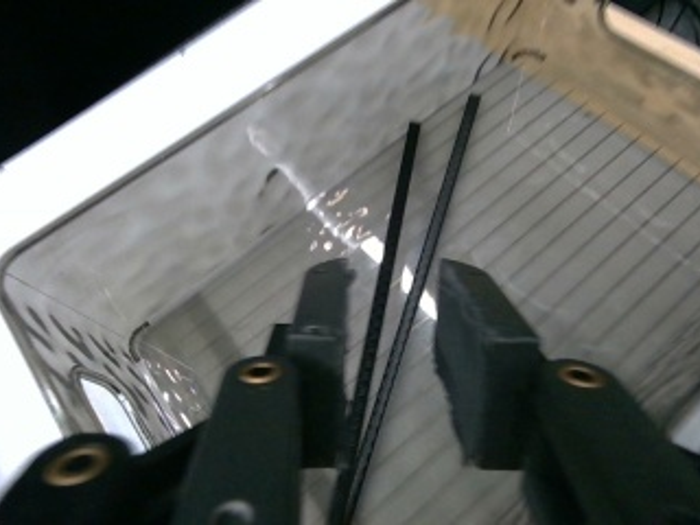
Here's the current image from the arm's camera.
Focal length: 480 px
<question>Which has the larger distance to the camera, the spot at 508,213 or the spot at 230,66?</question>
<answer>The spot at 230,66 is farther.</answer>
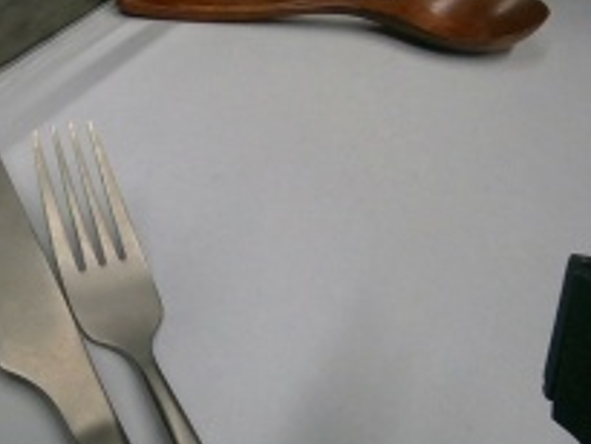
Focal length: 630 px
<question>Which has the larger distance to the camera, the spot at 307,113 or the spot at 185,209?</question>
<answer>The spot at 307,113 is farther.</answer>
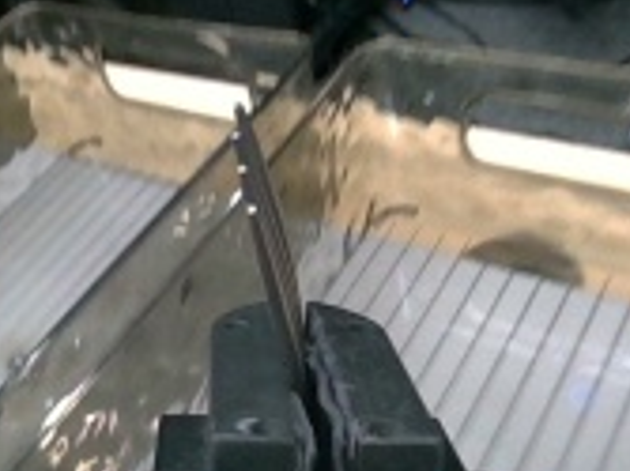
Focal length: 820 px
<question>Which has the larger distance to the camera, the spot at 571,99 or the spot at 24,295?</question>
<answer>The spot at 24,295 is farther.</answer>
